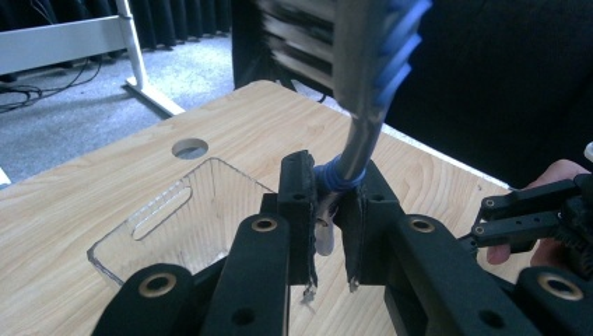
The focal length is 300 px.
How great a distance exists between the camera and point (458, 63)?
1.106 meters

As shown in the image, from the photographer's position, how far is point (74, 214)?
0.328 m

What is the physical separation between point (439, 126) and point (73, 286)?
1.265 m

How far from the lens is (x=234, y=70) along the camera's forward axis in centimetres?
158.9

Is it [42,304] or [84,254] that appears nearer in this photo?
[42,304]

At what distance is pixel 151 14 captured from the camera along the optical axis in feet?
6.796

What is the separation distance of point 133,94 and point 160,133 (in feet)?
4.973

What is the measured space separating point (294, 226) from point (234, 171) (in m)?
0.166

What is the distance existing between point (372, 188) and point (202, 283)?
0.165ft

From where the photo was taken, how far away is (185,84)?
1858mm

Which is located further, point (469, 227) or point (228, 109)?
point (228, 109)

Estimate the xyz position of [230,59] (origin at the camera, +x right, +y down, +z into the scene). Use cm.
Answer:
(-48.6, -79.6, 221.7)

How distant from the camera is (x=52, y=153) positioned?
4.298ft

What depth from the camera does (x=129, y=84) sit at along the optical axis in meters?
1.750

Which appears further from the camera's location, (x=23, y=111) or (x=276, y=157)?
(x=23, y=111)

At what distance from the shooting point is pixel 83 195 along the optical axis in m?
0.350

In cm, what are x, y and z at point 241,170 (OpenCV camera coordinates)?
(-7.4, 0.2, 41.0)
